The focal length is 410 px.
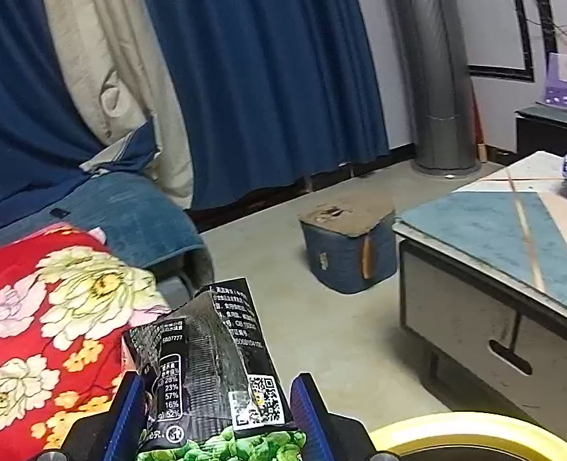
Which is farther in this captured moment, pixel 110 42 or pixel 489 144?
pixel 489 144

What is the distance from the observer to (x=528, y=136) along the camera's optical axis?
1532mm

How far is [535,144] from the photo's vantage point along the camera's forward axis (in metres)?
1.511

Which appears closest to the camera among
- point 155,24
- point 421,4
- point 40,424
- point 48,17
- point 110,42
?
point 40,424

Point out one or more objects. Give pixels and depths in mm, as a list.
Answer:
- yellow-rimmed trash bin [521,439]: 249 mm
- green pea snack bag [215,399]: 91 mm
- low table [554,273]: 556 mm

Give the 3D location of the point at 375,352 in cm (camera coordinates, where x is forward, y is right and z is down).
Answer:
(106.6, 25.9, 32.6)

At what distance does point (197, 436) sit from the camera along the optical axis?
0.085 meters

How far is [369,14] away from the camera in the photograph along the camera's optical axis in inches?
80.76

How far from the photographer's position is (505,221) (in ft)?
2.379

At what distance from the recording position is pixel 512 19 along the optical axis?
1690mm

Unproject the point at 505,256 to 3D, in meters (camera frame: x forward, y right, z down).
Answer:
(0.626, 0.383, 0.032)

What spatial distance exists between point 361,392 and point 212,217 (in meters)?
1.321

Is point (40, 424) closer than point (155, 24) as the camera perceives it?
Yes

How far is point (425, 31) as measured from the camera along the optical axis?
187.1 cm

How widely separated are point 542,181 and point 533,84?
1331 mm

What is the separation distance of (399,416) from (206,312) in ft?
2.949

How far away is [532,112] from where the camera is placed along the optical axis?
1510mm

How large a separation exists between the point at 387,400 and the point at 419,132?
5.586 ft
